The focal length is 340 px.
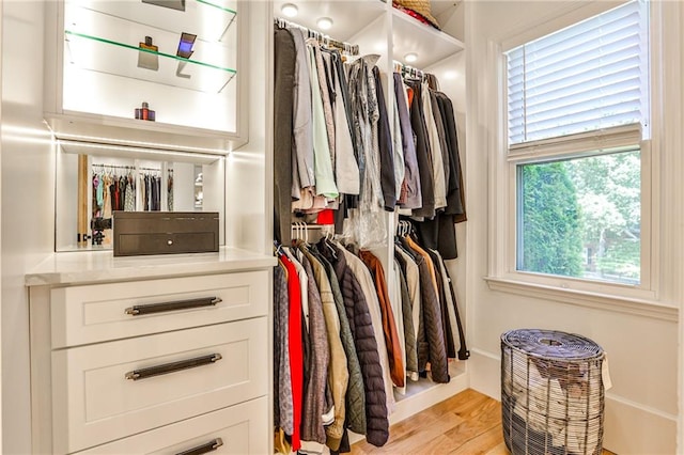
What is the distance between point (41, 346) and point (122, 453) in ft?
1.24

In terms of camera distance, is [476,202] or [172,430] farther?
[476,202]

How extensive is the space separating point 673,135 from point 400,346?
139 cm

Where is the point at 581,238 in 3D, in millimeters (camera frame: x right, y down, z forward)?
(1170, 55, 1671)

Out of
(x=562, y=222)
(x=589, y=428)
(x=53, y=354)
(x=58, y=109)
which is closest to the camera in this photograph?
(x=53, y=354)

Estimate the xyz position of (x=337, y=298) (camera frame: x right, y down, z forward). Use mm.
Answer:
(-19, 281, 1354)

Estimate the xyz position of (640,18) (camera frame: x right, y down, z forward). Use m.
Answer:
(1.25, -0.88, 1.44)

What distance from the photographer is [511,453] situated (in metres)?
1.47

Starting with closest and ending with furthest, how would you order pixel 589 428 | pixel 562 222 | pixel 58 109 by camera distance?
pixel 58 109 → pixel 589 428 → pixel 562 222

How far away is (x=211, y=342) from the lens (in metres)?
1.08

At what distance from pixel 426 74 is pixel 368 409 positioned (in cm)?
189

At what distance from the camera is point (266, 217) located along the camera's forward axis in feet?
3.97

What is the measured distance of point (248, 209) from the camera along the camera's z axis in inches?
53.6

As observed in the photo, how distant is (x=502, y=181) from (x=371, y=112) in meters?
0.92

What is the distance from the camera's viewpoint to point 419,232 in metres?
2.09

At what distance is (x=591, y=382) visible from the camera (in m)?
1.30

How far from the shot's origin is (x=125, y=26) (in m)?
1.30

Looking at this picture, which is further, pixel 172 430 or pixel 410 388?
pixel 410 388

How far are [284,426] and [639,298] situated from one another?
1.52 m

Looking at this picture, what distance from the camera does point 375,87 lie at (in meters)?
1.57

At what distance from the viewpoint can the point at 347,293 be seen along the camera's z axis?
1.41 metres

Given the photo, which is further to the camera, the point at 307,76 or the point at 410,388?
the point at 410,388

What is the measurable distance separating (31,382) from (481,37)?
2464mm
